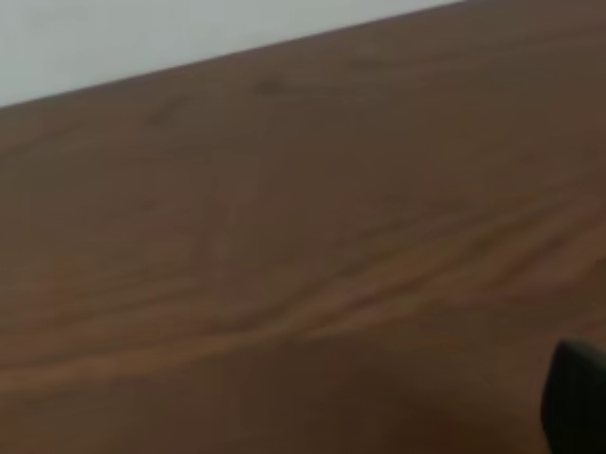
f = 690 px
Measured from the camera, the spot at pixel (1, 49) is 0.536 m away.
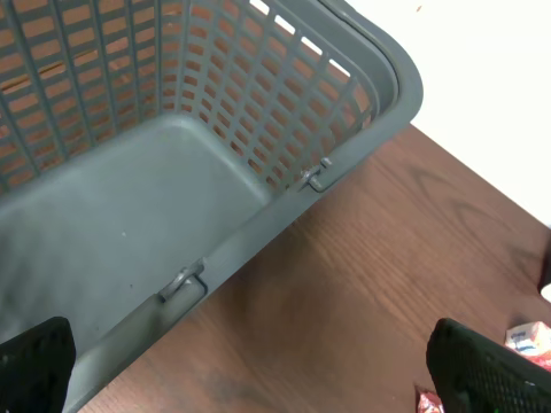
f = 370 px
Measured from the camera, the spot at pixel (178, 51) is 0.440 m away.
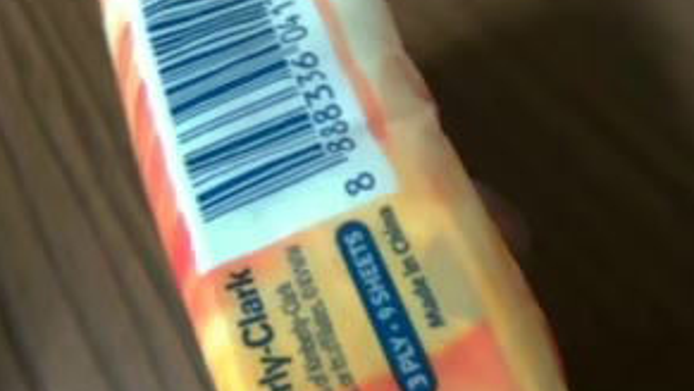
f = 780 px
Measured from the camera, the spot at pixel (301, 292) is 0.063 m away.
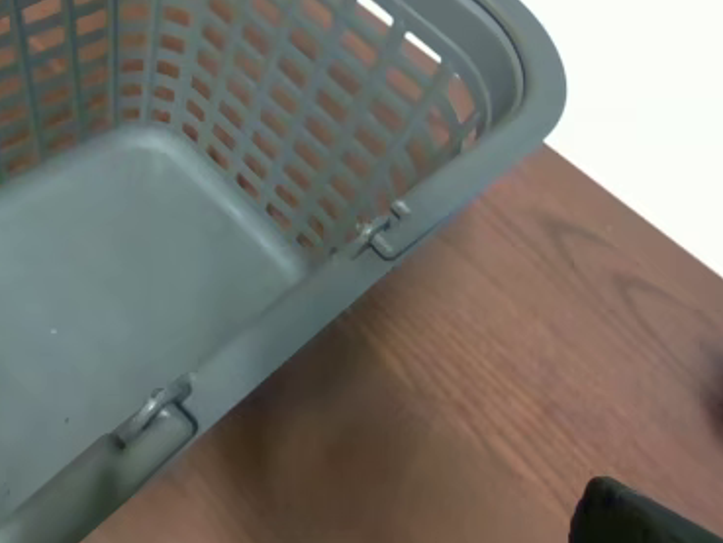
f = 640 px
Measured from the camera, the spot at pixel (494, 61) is 0.320 m away.
